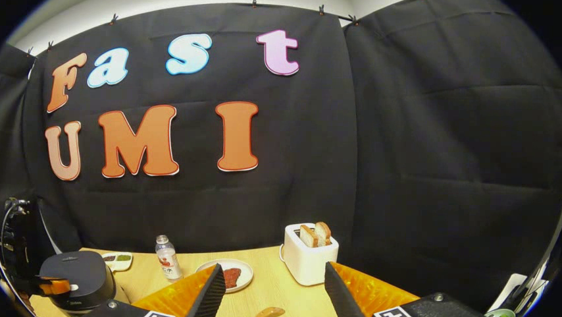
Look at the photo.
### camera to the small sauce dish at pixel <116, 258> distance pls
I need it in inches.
I'd estimate 22.4 in.

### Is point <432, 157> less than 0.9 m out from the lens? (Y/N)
Y.

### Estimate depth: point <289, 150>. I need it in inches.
Roughly 33.8 in.

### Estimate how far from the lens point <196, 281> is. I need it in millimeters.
104 mm or so.

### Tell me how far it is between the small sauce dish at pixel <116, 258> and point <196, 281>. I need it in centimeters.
It comes to 86.3 cm.

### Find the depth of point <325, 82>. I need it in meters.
Roughly 0.885 m.

